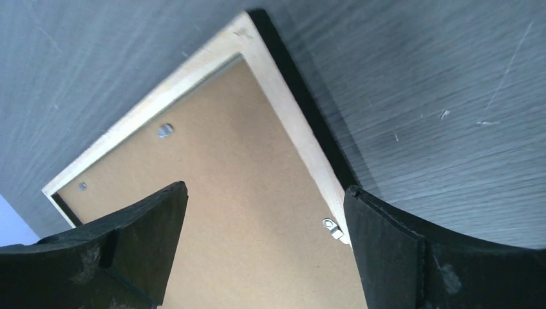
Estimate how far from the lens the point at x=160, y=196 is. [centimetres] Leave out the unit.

12.2

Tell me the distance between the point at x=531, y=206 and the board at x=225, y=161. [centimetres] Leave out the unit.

18.7

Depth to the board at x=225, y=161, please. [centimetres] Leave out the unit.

22.0

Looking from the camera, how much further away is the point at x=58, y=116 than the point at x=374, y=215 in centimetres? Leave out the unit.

21.1

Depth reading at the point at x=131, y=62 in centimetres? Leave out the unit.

22.1

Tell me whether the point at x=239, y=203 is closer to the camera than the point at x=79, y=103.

yes

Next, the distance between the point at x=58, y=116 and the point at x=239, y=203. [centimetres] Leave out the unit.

24.8

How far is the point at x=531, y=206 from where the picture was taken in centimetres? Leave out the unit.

13.9

